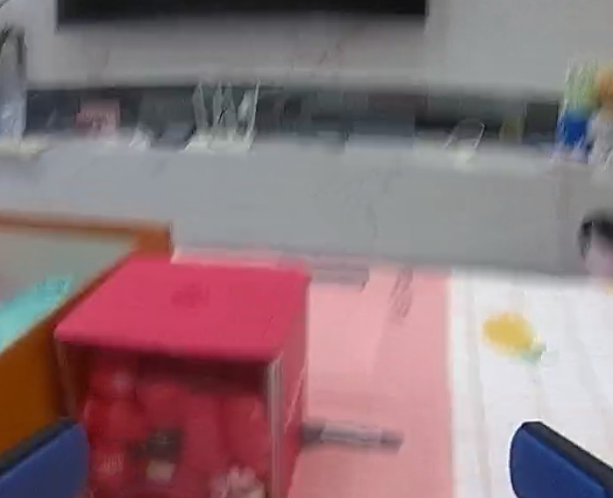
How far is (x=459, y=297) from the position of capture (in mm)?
643

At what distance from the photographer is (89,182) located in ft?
6.56

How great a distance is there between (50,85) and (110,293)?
2.09 meters

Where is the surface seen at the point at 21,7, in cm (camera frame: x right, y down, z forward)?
(-102.2, -87.6, 210.5)

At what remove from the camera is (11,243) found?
1.765 ft

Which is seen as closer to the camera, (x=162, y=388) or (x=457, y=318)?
(x=162, y=388)

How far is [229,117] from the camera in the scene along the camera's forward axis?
206.9 centimetres

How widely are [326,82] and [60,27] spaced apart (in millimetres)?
918

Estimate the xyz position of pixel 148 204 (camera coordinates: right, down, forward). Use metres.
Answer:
(-0.485, -0.138, 1.989)

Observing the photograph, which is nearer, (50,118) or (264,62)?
(264,62)

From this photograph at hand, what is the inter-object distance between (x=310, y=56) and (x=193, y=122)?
440mm

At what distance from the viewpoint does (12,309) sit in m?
0.45

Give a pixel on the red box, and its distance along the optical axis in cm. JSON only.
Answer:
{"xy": [189, 380], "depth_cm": 32.6}

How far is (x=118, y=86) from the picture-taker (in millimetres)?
2154

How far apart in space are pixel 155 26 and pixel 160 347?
1.96 m

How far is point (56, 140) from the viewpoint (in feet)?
6.86

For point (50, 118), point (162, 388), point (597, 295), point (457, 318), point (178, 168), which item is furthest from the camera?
point (50, 118)

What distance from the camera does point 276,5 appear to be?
1899mm
